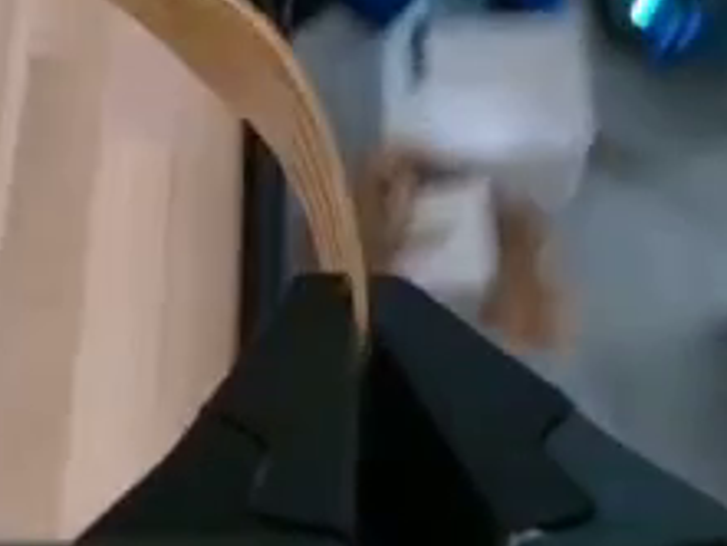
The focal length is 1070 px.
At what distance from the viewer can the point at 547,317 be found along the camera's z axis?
207.5 cm

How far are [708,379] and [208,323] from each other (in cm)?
267.0

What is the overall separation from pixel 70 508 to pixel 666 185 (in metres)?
3.017

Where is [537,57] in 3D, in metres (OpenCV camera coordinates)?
(0.330, -0.420, 2.083)

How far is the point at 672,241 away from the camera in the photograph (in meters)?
3.192

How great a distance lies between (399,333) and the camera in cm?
9.1

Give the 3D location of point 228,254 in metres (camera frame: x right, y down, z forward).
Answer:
(-0.077, -0.011, 0.596)

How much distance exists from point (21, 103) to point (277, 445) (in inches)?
19.24

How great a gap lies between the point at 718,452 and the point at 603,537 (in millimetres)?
3040

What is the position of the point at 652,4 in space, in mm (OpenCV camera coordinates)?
(855, -808, 3243)

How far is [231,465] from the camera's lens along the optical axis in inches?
2.66

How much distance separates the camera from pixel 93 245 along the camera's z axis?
0.528 metres

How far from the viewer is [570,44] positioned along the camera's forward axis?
2.083m

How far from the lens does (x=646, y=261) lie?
3.028 m

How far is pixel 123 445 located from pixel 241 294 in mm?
121

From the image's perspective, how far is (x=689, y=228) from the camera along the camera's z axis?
10.841ft

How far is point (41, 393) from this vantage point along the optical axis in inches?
18.94
